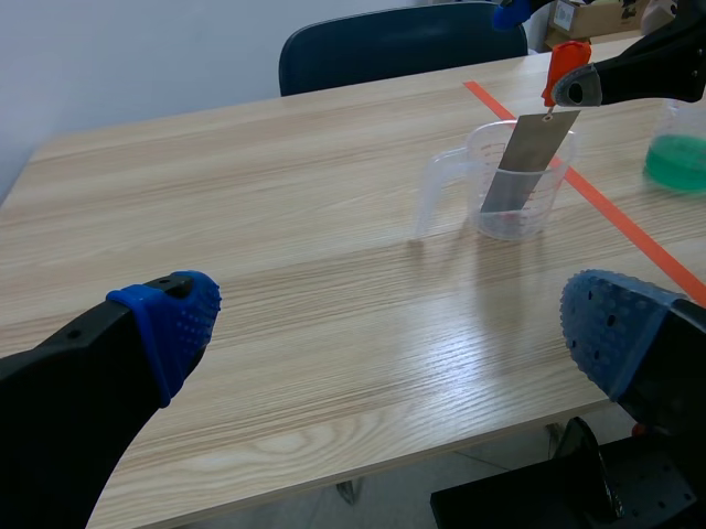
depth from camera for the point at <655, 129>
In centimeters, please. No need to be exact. Looks like 45 centimeters.
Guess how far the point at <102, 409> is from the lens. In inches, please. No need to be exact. It's 3 inches away.
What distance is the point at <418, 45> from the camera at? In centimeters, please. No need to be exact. 73 centimeters.
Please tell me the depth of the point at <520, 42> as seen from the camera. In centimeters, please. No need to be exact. Maybe 75 centimeters.
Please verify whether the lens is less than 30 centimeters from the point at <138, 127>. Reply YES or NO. NO
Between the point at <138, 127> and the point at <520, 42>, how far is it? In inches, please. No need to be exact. Around 26 inches.
